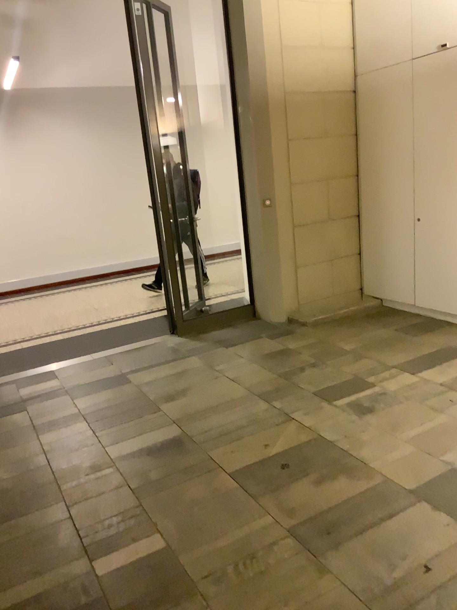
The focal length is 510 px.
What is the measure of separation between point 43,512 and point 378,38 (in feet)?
14.8

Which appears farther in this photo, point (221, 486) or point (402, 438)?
point (402, 438)

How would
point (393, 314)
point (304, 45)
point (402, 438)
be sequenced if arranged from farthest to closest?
point (393, 314)
point (304, 45)
point (402, 438)

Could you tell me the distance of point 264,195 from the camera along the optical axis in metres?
4.76

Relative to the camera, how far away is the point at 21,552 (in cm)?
217

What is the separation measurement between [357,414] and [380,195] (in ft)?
8.38

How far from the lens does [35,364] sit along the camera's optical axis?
4473mm

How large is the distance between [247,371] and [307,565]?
202 cm

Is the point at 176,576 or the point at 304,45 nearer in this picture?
the point at 176,576

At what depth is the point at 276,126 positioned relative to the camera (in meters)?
4.58

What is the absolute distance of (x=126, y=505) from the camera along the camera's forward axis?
2420 millimetres

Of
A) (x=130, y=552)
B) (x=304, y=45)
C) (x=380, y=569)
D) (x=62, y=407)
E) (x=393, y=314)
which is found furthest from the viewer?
(x=393, y=314)

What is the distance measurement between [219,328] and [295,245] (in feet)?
3.58

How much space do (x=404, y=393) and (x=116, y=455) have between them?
1833mm

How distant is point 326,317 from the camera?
4941 millimetres

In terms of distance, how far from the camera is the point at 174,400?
3.53 meters

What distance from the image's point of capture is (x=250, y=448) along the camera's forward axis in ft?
9.22

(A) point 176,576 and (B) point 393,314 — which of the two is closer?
(A) point 176,576

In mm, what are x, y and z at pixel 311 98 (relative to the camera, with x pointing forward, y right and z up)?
(4723, 787, 1870)

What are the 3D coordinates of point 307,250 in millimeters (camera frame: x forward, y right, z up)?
(4934, 776, 468)

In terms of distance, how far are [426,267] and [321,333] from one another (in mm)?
1112

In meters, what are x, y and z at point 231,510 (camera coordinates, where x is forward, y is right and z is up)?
(2.31, 0.02, -0.96)

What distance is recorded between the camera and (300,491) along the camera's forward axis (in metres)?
2.39
